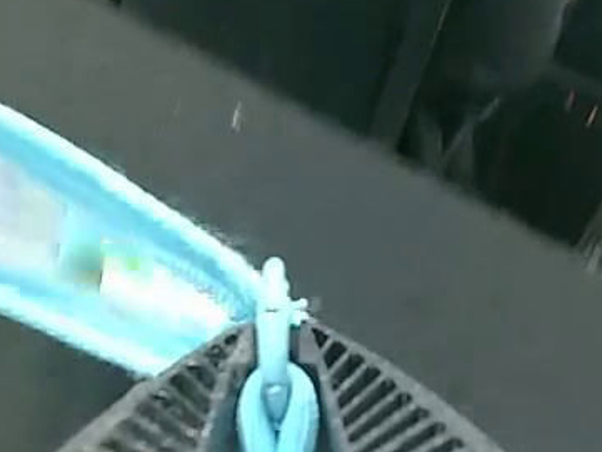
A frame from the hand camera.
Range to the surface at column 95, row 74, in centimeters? ~43.4 cm
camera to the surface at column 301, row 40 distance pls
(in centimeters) ~74.9 cm
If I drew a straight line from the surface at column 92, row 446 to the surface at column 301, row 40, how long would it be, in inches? ~27.0 in
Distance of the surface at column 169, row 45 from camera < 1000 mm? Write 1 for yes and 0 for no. 1
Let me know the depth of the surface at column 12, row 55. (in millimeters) ~428 mm
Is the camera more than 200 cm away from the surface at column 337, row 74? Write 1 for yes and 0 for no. 0
